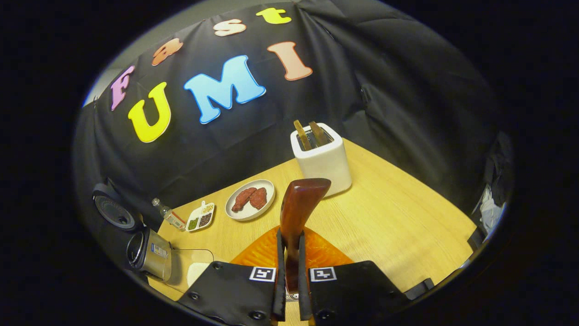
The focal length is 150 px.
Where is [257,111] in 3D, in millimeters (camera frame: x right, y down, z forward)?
(-159, -293, 695)

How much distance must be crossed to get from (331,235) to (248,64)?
87.4 cm

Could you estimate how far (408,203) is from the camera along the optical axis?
0.255m

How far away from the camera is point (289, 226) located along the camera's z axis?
4.04 inches

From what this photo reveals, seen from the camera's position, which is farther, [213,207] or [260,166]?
[260,166]

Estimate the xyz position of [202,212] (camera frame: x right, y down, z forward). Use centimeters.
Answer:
(-37.9, 24.2, 53.0)

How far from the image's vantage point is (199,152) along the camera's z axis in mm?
679

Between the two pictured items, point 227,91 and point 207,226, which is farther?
point 227,91

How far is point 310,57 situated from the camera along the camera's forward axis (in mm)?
636

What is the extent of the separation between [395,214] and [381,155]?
599 millimetres

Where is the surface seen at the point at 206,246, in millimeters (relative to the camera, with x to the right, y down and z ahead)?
(-277, 312, 359)

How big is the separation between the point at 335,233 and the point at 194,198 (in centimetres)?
82.1

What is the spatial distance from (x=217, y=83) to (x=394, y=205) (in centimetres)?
89.3

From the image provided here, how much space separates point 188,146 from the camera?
646 millimetres

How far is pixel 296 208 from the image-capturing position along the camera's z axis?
9.5 cm

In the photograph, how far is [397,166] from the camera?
65.8 cm

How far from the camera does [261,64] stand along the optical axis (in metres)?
0.601

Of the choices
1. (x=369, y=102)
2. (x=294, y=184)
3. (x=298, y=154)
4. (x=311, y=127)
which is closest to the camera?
(x=294, y=184)

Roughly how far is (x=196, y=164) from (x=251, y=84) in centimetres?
55.9

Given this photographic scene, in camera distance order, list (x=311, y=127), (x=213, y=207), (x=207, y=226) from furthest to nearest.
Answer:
(x=213, y=207) > (x=207, y=226) > (x=311, y=127)

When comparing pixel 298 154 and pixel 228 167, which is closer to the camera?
pixel 298 154

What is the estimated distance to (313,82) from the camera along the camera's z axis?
0.703m

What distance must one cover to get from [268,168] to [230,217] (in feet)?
1.416
